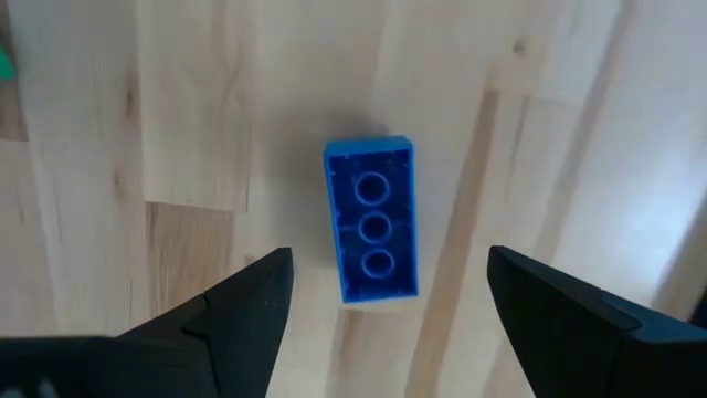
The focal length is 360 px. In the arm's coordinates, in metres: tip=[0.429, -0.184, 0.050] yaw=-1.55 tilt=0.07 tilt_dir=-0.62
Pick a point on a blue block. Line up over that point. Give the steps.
Blue block: at (367, 164)
Going straight down, the gripper lands at: (383, 223)
Gap right in the picture ≈ -0.006 m
Gap up in the picture ≈ 0.024 m
Picture right, in the arm's axes = (cos(yaw), sin(yaw)) = (cos(-1.55), sin(-1.55)) = (0.021, -1.000)
Picture up, in the arm's axes = (-sin(yaw), cos(yaw)) = (1.000, 0.021)
Move = gap right * picture right + gap up * picture up = -0.006 * (0.021, -1.000) + 0.024 * (1.000, 0.021) = (0.024, 0.007) m
New position = tip + move = (0.429, -0.184) + (0.024, 0.007) = (0.453, -0.177) m
Distance to move = sqrt(0.024^2 + 0.007^2) = 0.025 m
Lined up already (within 0.02 m)? 0.025 >= 0.02, so no
